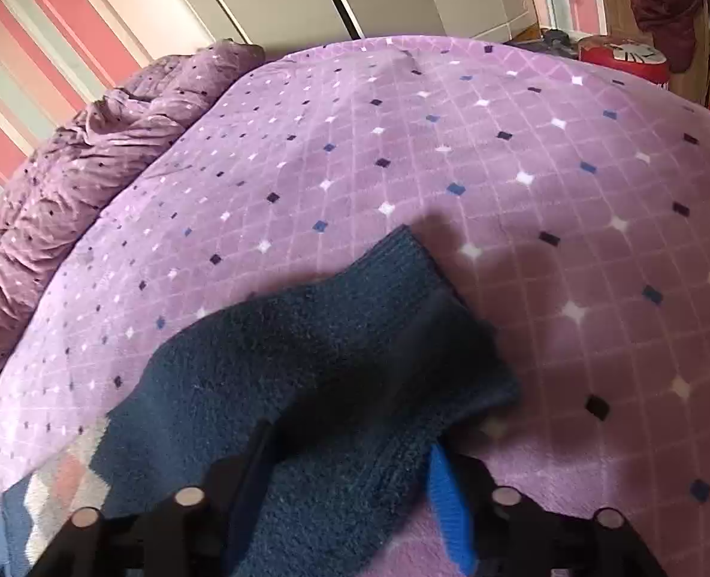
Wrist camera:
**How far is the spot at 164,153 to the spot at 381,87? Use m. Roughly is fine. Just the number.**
0.37

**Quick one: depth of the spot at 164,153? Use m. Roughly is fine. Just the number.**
0.46

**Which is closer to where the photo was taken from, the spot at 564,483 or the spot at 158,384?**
spot at 564,483

